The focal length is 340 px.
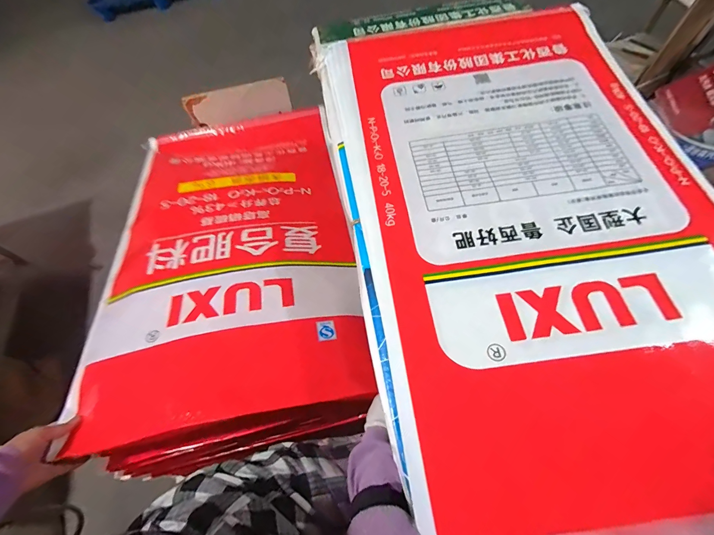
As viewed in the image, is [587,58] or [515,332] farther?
[587,58]

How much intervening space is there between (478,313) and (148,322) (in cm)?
55.3

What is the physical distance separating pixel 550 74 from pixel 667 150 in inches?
10.03

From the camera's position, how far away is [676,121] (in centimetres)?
120.6

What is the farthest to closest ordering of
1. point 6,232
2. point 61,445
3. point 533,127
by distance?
point 6,232, point 533,127, point 61,445

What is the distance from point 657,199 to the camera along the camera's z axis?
0.53 m

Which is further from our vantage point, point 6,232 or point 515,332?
point 6,232

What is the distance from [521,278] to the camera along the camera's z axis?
490mm

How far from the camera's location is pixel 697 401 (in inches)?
15.60

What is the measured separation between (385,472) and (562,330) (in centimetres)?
29.6

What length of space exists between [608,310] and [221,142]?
100.8 cm

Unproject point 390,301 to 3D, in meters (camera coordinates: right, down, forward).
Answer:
(0.048, 0.050, 0.491)

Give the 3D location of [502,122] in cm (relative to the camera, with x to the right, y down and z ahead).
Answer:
(27.2, -27.0, 63.1)

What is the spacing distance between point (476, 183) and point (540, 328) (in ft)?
0.84

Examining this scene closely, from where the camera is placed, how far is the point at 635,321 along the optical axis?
450 millimetres

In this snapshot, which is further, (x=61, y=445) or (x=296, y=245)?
(x=296, y=245)

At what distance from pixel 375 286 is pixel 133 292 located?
0.49 m

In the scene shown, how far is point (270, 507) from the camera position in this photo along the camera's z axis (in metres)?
0.41

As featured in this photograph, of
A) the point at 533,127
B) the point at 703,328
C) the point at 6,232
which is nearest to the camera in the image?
the point at 703,328

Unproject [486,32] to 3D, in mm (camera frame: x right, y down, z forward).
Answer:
(280, -510, 735)

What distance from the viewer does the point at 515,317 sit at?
46.5cm

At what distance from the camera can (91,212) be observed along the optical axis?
146.3 cm

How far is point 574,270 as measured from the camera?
1.595ft
